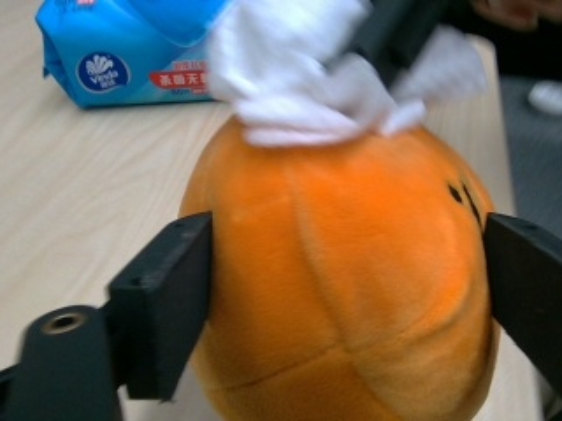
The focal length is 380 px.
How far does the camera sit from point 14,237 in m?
0.230

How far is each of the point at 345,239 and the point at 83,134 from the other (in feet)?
0.903

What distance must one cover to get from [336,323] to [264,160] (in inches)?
1.51

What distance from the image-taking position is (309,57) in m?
0.089

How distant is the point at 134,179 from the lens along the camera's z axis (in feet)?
0.843

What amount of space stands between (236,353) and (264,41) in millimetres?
71

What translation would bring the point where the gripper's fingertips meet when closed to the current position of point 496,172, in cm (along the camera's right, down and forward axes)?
(12.8, -3.4, 13.7)

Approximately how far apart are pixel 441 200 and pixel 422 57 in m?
0.049

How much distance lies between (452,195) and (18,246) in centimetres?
23.4

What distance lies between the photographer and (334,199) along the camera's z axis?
0.074 meters

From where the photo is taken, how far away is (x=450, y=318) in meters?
0.070

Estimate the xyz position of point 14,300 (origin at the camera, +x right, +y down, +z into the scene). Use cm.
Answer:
(-13.3, 4.5, 20.3)

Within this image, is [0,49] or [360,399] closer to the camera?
[360,399]

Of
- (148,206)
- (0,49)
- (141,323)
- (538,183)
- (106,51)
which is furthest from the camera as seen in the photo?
(538,183)

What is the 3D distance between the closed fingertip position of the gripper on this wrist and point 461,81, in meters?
0.059

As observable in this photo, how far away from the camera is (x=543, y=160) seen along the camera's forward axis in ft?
3.847

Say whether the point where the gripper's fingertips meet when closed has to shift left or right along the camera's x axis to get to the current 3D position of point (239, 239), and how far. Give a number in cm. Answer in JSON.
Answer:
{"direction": "left", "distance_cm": 2.8}

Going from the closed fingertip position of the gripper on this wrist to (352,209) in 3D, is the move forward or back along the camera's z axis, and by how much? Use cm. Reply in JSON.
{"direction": "back", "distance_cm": 3.9}

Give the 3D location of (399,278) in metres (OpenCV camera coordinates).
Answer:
(0.022, 0.013, 0.070)

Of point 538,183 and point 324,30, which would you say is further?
point 538,183

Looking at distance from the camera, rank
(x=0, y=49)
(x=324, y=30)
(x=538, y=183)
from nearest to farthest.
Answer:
(x=324, y=30), (x=0, y=49), (x=538, y=183)

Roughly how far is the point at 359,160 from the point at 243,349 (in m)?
0.050

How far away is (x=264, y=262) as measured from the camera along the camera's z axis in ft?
0.250

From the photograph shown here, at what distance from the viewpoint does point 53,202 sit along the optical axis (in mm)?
247

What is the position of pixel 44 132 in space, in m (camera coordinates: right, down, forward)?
(-0.172, -0.057, 0.294)

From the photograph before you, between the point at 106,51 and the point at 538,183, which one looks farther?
the point at 538,183

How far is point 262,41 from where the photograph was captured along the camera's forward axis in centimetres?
9.1
